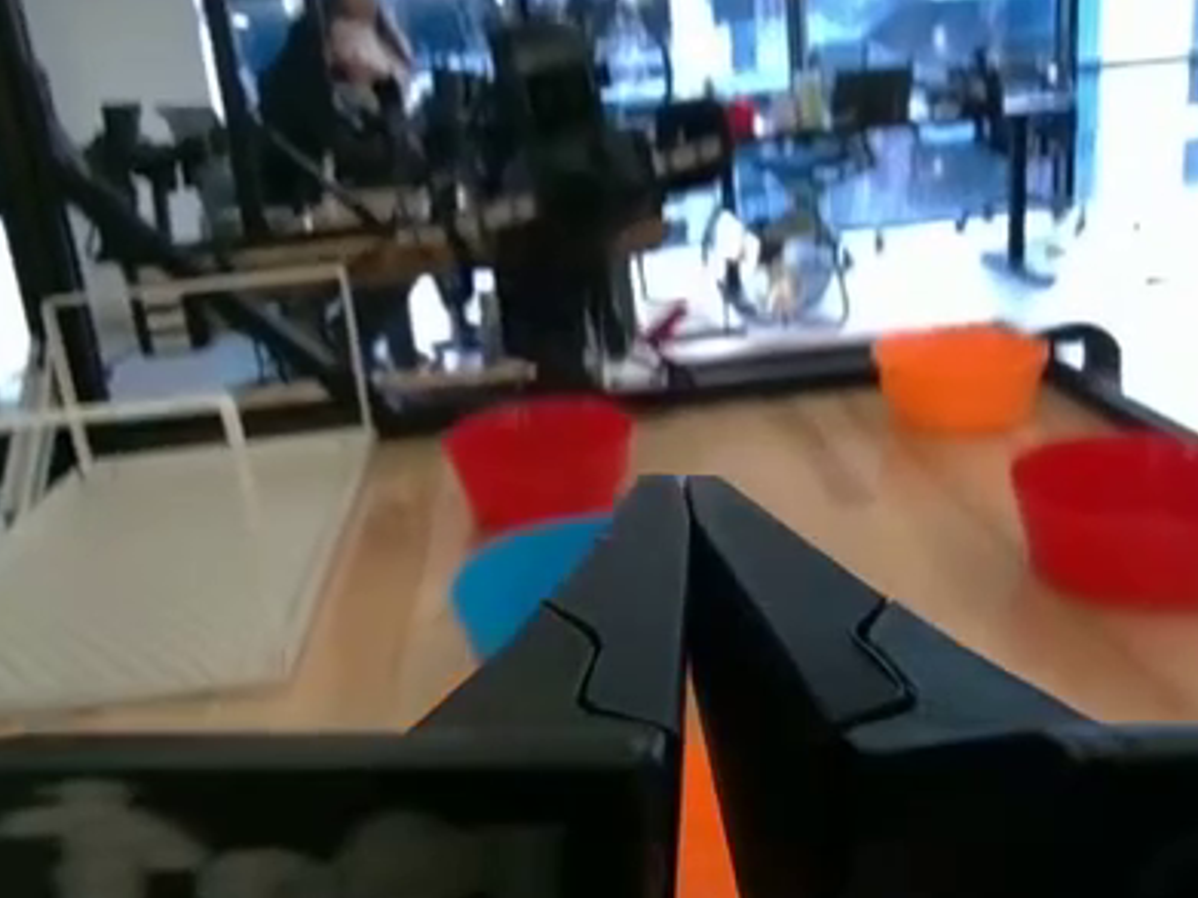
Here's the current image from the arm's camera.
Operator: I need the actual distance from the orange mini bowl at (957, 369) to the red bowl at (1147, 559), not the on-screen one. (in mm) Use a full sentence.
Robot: A straight line from the orange mini bowl at (957, 369) to the red bowl at (1147, 559) would be 260 millimetres long.
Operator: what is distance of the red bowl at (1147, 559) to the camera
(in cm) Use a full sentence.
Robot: In this image, the depth of the red bowl at (1147, 559) is roughly 44.0 centimetres.
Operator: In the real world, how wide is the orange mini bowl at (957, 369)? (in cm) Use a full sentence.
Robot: In reality, the orange mini bowl at (957, 369) is 10.5 centimetres wide.
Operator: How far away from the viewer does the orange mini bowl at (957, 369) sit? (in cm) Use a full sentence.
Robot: From where the picture was taken, the orange mini bowl at (957, 369) is about 68.7 centimetres away.
